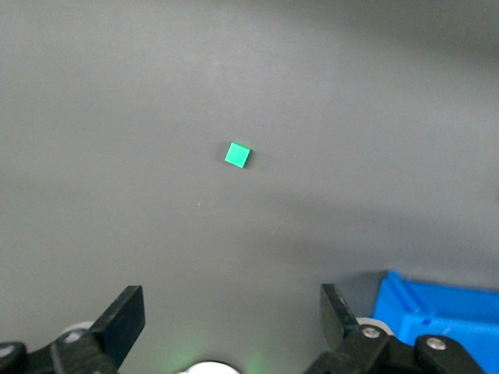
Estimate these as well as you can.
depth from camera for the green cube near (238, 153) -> 55.6 centimetres
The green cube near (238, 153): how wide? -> 3.6 centimetres
